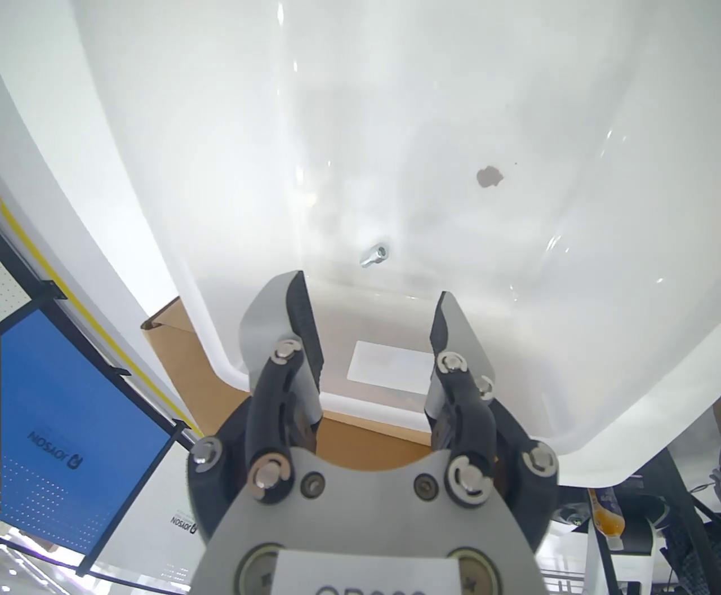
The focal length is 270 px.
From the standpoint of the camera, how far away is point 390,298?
213 millimetres

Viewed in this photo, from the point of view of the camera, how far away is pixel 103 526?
3.056 ft

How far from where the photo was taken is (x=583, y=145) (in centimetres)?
12.6

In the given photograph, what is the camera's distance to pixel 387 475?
0.061 metres

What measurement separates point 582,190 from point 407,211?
3.75 inches

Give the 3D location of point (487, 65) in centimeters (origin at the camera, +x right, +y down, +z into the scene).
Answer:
(6.1, -10.7, 11.6)

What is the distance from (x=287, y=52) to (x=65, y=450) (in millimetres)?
1353

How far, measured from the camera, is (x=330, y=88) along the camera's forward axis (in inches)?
5.32

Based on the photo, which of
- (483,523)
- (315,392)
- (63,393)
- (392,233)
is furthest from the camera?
(63,393)

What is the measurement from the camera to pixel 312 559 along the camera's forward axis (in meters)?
0.049

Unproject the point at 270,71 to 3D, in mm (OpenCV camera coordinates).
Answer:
(-43, -118, 134)

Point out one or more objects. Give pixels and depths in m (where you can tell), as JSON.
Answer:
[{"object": "clear tray", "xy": [507, 84]}, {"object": "loose bolt", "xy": [374, 254], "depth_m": 0.193}]

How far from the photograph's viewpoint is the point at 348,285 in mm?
218

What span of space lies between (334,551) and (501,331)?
7.32 inches

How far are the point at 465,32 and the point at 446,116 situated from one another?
0.034 m

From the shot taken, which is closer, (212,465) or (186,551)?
(212,465)

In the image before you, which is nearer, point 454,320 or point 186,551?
point 454,320

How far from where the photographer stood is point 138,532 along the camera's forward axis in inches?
42.95
